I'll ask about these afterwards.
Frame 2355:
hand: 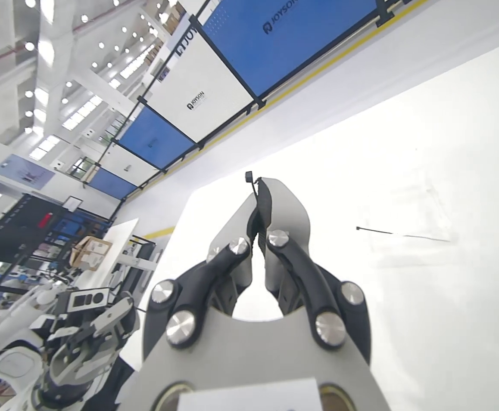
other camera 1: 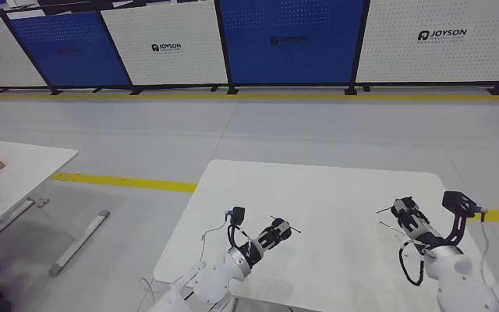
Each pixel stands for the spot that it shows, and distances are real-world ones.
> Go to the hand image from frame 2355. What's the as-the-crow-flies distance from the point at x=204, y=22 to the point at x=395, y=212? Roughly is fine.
230 cm
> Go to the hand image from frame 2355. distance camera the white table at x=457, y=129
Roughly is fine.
25 cm
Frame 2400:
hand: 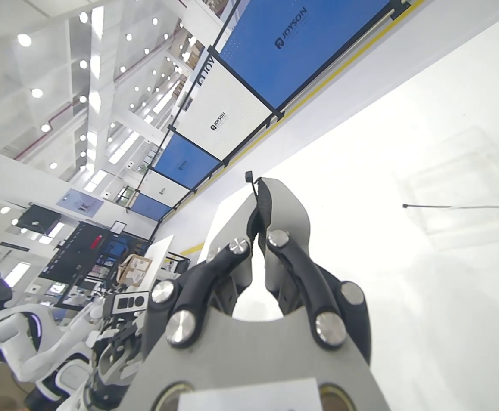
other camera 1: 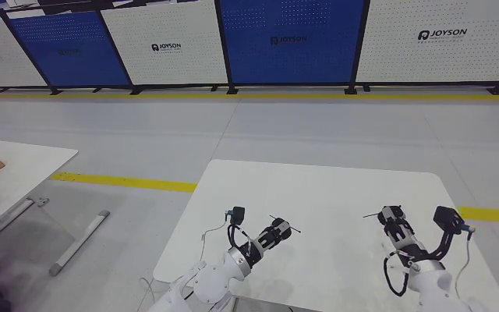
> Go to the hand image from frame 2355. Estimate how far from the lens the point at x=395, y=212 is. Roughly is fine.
27 cm
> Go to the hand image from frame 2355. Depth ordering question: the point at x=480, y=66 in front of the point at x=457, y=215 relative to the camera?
no
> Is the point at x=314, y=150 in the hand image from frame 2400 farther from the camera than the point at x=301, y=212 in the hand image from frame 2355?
yes
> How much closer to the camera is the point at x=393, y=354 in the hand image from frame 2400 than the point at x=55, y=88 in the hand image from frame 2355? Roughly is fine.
386 cm
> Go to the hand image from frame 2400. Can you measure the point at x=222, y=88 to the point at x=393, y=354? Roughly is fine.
243 cm
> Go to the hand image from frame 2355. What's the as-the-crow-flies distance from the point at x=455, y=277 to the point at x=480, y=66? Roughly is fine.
36 cm
